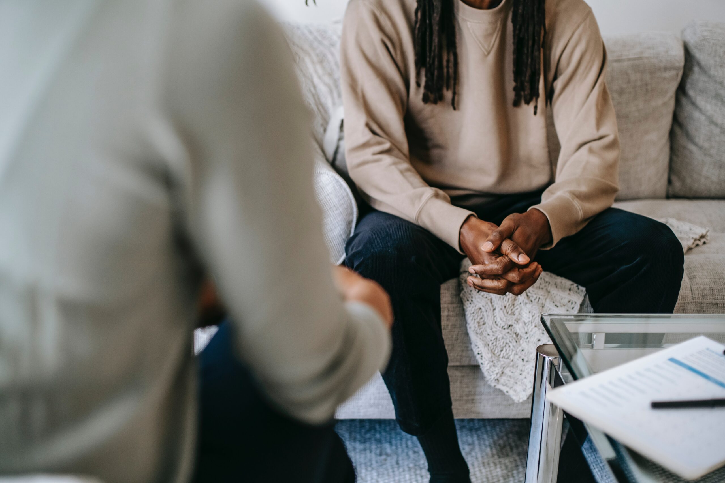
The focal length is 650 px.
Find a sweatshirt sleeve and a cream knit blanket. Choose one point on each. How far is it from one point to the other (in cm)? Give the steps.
Sweatshirt sleeve: at (581, 136), depth ≈ 147.8 cm
Cream knit blanket: at (521, 322), depth ≈ 132.0 cm
Offset across the image ≈ 43.8 cm
Depth offset = 147.8 - 132.0 = 15.8 cm
Total distance = √(offset across the image² + depth offset²) = √(43.8² + 15.8²) = 46.6 cm
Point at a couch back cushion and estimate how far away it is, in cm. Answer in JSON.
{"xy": [641, 109], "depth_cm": 176.2}
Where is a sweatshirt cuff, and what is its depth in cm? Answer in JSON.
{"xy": [375, 337], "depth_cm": 71.4}
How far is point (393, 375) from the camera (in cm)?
122.8
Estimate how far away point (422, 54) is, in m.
1.48
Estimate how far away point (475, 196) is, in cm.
150.0
